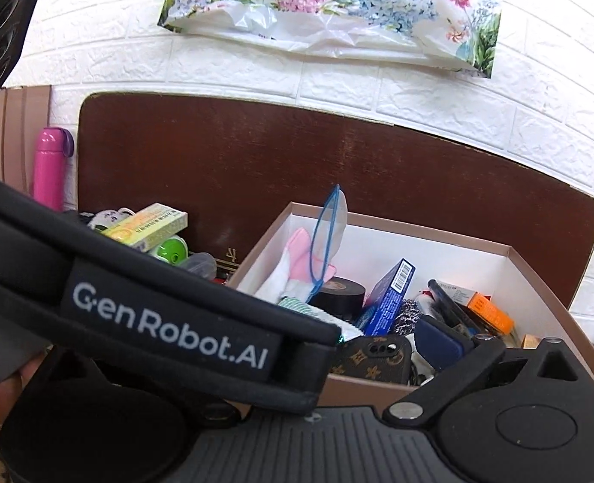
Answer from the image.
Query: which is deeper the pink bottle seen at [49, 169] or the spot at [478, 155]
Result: the pink bottle seen at [49, 169]
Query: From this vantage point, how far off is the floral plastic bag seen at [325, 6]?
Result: 311 mm
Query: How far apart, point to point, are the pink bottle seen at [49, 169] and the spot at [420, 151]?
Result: 594 mm
